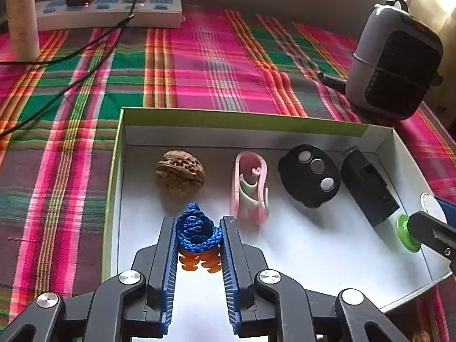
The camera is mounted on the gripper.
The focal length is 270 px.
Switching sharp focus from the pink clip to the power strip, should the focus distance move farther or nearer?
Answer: farther
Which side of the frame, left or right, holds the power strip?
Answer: left
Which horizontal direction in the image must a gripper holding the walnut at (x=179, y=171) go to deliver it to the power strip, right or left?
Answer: left
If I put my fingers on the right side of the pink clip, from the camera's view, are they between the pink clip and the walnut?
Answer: no
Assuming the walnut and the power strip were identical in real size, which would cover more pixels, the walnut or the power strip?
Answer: the walnut
